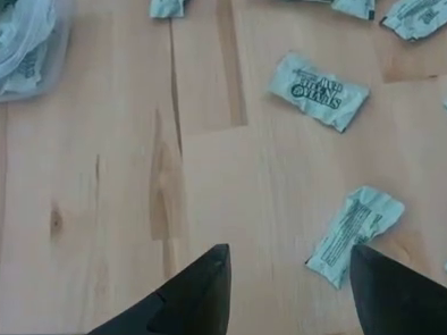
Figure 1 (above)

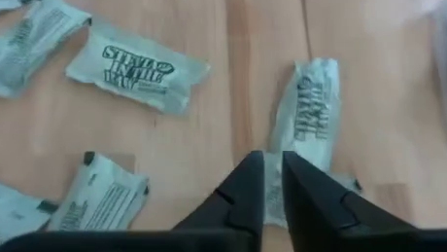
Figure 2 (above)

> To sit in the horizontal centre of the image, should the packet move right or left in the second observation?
Right.
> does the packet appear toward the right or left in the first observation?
Right.
